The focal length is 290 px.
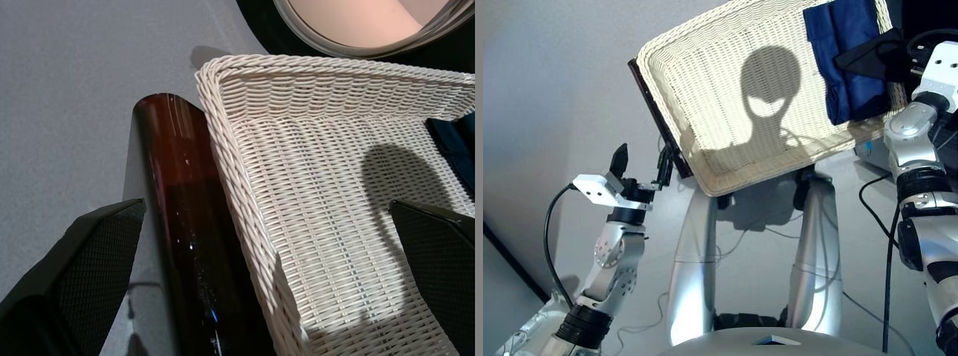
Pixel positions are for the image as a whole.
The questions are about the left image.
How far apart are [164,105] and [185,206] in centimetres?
9.8

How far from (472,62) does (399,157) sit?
0.185 m

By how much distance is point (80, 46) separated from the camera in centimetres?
72.2

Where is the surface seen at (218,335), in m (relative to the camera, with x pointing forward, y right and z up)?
(0.196, -0.011, -0.104)

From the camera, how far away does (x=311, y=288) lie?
23.9 cm

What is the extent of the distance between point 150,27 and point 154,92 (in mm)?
227

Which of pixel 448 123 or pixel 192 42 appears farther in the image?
pixel 192 42

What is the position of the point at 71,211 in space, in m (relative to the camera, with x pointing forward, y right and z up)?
(0.553, -0.311, -0.057)

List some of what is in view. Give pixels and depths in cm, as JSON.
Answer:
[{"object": "dark bar", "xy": [179, 245], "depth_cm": 22.1}]

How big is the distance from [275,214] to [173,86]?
568 millimetres

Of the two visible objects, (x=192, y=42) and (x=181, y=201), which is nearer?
(x=181, y=201)

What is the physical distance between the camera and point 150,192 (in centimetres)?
24.8

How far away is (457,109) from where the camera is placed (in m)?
0.413

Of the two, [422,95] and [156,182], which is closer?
[156,182]

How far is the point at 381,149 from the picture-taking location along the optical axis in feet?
1.121

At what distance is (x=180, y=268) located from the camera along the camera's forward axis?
21.5 centimetres

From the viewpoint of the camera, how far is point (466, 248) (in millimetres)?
70

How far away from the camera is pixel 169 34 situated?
0.799 metres
